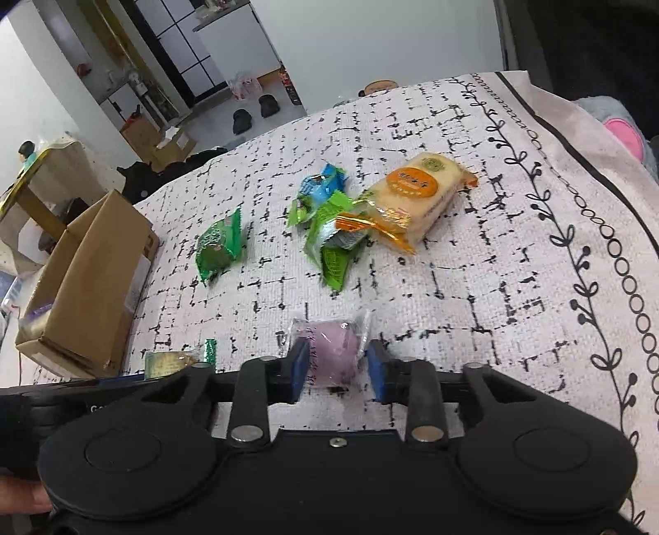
The point at (225, 252) appears at a camera distance of 0.247 m.
Of the point at (82, 327) and the point at (397, 286), the one with the larger depth is the point at (82, 327).
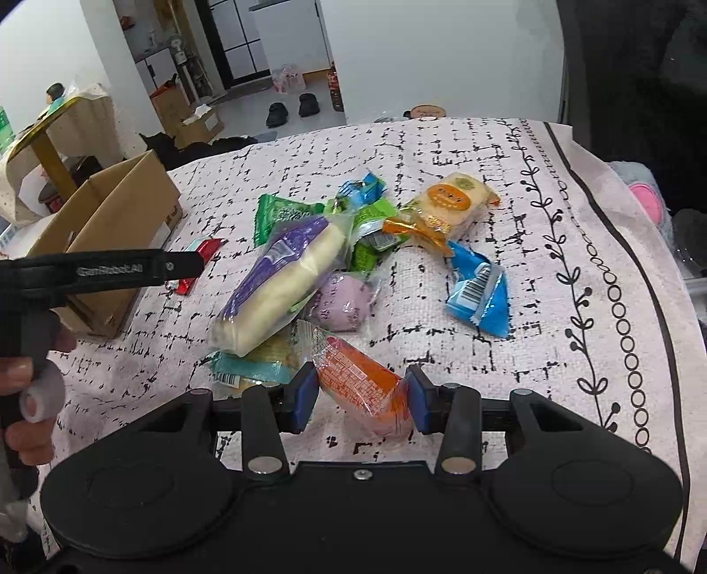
The point at (495, 224) appears at a camera distance of 0.251 m.
Of the point at (202, 106) and the point at (111, 272), the one with the larger depth is the point at (202, 106).
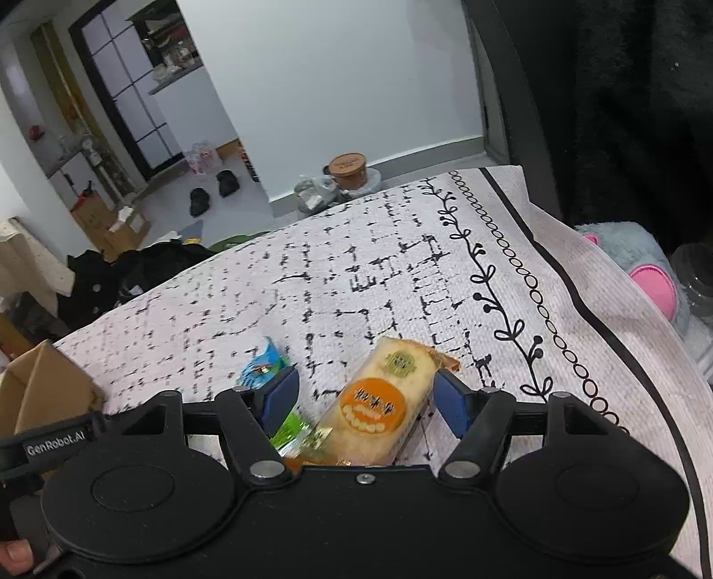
The point at (350, 156) appears at a camera distance of 1.148 m.
Of the point at (249, 152) and the point at (87, 329), the one with the larger depth is the point at (249, 152).
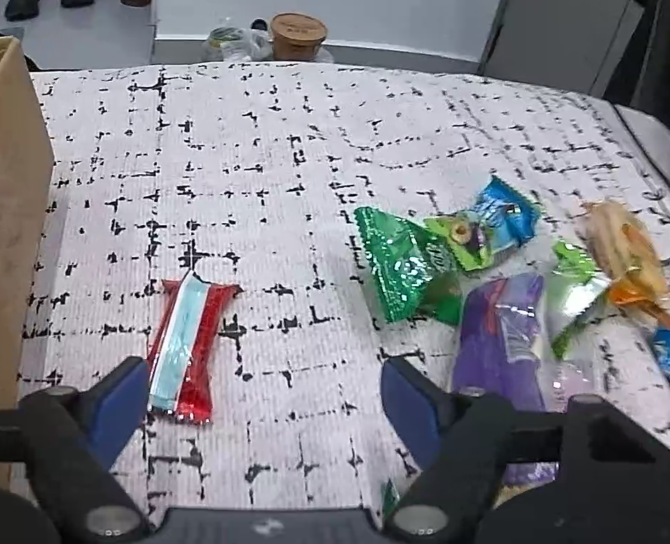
The point at (627, 92) appears at a camera distance of 0.552 m.
Of the point at (413, 18) and the point at (444, 474), the one with the larger depth is the point at (413, 18).
